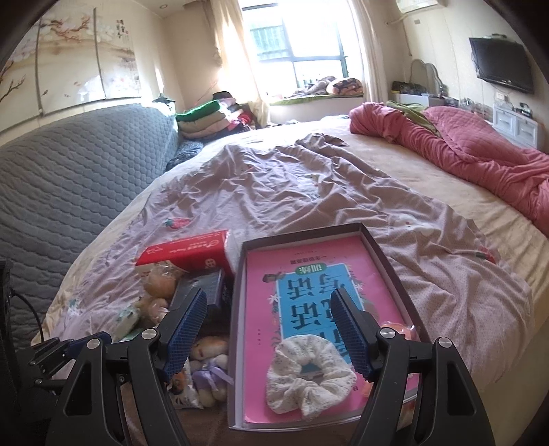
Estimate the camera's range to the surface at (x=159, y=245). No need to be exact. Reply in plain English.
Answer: From the lens, the surface at (x=159, y=245) is about 36 cm away.
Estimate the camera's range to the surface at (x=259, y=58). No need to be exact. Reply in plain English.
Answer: From the lens, the surface at (x=259, y=58) is about 258 cm away.
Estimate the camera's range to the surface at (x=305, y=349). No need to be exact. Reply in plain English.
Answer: From the lens, the surface at (x=305, y=349) is about 21 cm away.
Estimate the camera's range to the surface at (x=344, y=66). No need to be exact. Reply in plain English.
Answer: From the lens, the surface at (x=344, y=66) is about 261 cm away.
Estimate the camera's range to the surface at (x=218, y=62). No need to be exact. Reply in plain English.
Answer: From the lens, the surface at (x=218, y=62) is about 204 cm away.
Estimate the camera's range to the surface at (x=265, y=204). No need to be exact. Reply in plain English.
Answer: From the lens, the surface at (x=265, y=204) is about 57 cm away.
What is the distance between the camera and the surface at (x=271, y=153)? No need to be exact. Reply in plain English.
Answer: The estimated depth of the surface at (x=271, y=153) from the camera is 88 cm.
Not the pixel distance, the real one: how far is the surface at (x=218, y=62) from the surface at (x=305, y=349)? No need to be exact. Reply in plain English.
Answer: The estimated distance from the surface at (x=305, y=349) to the surface at (x=218, y=62) is 311 cm.
